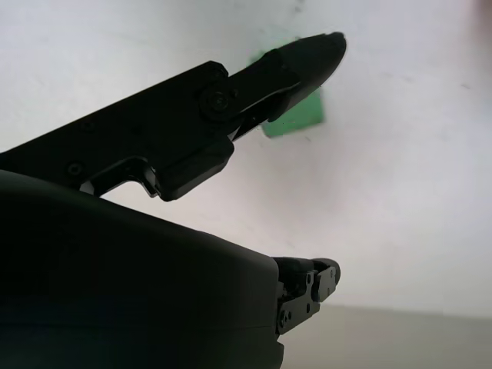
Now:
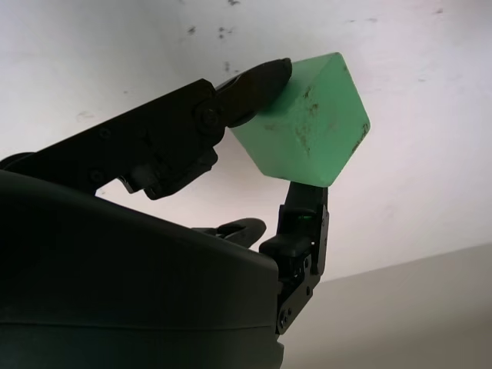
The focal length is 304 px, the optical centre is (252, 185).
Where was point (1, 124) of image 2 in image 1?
[100, 82]
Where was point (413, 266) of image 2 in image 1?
[402, 317]
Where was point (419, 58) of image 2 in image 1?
[438, 120]
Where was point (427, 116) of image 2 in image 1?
[438, 172]
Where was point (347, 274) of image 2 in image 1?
[336, 302]
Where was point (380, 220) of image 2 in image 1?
[379, 257]
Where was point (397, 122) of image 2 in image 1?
[410, 170]
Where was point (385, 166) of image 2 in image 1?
[392, 207]
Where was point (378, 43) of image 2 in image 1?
[405, 99]
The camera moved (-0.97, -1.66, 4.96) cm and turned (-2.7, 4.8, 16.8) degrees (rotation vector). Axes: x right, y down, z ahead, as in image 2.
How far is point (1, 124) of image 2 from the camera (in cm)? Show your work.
In image 1: (100, 82)
Lens distortion: small
Without the rotation = (100, 82) rotated by (2.7, -4.8, -16.8) degrees = (37, 116)
Parallax in x = 37 - 1 = 36 px
Pixels from centre = 37 - 252 = -215 px
Depth = (focal length · move right - pixels from centre · move ahead) / parallax = (304 · (-0.97) - (-215) · 4.96) / 36 = (-294.88 - (-1066.4)) / 36 = 771.52 / 36 = 21.4 cm
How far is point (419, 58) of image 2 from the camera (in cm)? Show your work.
In image 1: (438, 120)
Lens distortion: small
Without the rotation = (438, 120) rotated by (2.7, -4.8, -16.8) degrees = (380, 62)
Parallax in x = 380 - 419 = -39 px
Pixels from centre = 380 - 252 = 128 px
Depth = (focal length · move right - pixels from centre · move ahead) / parallax = (304 · (-0.97) - 128 · 4.96) / (-39) = (-294.88 - 634.88) / (-39) = -929.76 / (-39) = 23.8 cm
